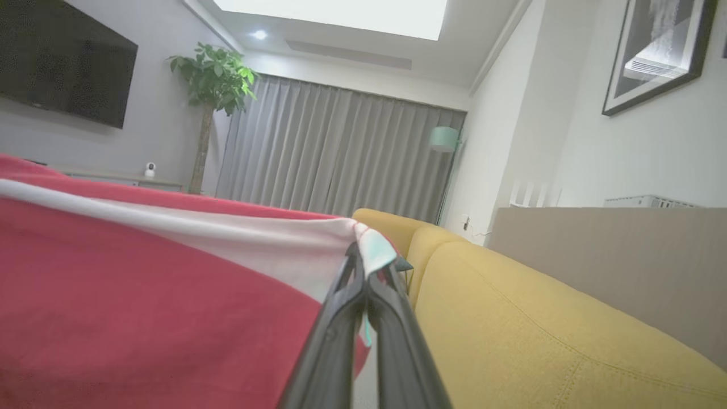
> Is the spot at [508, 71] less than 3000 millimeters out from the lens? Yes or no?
Yes
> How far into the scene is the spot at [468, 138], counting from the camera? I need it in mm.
2915 millimeters
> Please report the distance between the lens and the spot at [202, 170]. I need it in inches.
126.8 inches
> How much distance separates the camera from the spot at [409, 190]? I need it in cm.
360.8 centimeters
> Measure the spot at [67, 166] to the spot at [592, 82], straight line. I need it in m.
3.384 meters
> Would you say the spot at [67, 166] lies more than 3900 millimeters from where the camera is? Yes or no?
No
